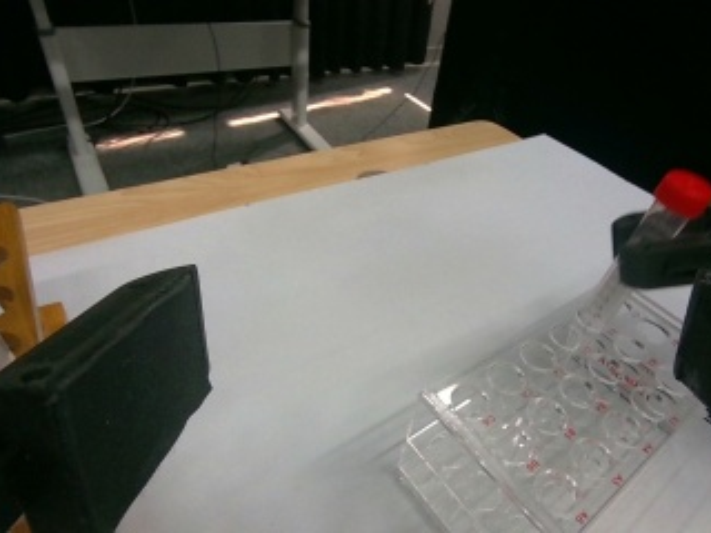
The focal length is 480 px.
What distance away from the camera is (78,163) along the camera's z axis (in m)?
1.534

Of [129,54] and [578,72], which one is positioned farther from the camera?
[129,54]

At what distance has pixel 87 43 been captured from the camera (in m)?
1.431

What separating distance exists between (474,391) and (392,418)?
0.261 ft

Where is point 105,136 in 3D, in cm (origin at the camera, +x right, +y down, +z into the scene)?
(-85.5, -44.7, 173.0)

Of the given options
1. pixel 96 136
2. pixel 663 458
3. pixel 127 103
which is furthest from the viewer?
pixel 127 103

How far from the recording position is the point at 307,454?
256 millimetres

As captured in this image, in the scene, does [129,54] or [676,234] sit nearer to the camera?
[676,234]

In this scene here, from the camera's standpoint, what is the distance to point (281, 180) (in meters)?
0.499

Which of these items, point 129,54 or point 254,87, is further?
point 254,87

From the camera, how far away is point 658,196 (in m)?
0.199

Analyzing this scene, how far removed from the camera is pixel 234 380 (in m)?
0.287

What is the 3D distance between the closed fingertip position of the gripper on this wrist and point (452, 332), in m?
0.226

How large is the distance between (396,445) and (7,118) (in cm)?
201.8

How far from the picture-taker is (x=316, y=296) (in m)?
0.346

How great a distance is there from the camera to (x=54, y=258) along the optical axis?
0.354 metres

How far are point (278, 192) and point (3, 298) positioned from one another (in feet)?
0.959

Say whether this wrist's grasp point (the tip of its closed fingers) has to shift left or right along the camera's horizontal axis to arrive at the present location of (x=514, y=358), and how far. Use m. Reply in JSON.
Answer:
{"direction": "right", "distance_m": 0.058}

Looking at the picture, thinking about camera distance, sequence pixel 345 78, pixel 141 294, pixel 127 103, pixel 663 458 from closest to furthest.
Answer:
1. pixel 141 294
2. pixel 663 458
3. pixel 127 103
4. pixel 345 78

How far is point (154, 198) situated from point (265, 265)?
157 mm

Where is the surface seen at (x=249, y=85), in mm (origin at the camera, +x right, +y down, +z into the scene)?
(-462, -802, 2179)

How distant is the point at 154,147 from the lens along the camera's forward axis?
1.703m

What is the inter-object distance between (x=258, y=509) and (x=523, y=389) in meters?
0.137

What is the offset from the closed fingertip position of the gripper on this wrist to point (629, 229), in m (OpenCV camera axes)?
(0.114, -0.025, 0.111)

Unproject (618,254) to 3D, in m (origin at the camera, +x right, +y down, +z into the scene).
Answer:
(0.123, -0.006, 0.216)

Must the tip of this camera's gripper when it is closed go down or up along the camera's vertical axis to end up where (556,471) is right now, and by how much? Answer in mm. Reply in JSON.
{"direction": "down", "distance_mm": 73}

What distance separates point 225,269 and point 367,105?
1.937m
